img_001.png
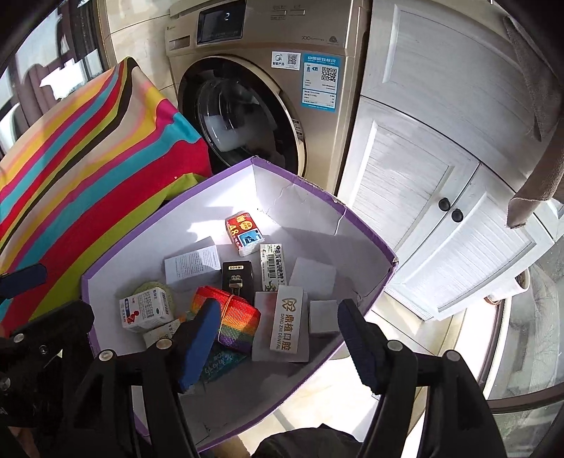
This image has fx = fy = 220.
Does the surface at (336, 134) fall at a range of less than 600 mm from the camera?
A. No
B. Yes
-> B
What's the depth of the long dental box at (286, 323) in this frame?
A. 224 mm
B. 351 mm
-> A
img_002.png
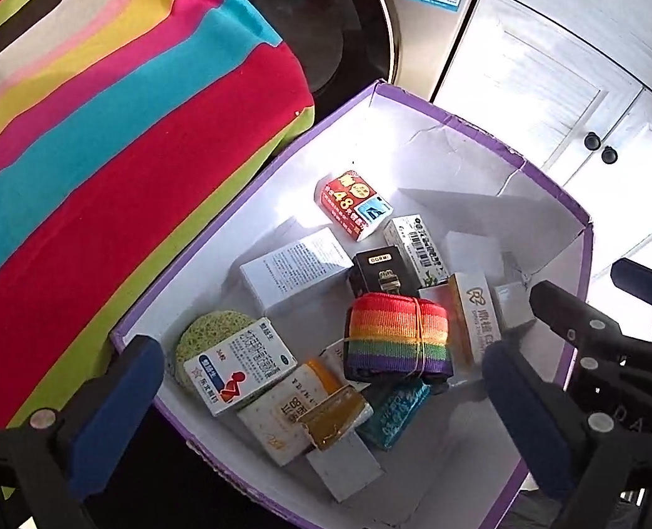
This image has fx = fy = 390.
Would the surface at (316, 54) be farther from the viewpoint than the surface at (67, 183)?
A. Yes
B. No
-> A
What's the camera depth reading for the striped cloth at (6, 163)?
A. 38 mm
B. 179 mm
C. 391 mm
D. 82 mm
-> B
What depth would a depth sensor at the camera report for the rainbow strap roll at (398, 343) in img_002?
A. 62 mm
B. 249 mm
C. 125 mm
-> B
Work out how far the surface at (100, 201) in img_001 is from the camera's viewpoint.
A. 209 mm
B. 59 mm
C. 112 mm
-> A
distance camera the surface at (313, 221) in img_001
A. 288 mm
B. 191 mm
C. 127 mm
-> A
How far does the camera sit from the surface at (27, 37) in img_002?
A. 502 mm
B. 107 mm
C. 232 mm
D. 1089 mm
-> C
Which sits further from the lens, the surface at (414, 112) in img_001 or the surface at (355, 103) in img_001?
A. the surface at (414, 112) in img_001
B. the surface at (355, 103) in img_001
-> B
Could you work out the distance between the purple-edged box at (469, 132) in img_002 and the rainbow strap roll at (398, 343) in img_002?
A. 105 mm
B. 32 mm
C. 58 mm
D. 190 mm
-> D
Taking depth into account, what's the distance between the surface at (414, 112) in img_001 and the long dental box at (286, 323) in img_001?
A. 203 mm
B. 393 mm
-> B
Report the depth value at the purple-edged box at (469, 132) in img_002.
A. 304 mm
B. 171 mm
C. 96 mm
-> A
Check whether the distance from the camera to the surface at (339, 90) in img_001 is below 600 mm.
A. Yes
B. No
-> A
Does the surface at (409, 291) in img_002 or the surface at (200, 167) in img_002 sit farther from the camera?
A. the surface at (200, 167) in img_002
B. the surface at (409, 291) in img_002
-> B
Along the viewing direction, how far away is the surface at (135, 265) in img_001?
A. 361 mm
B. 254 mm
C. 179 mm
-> B
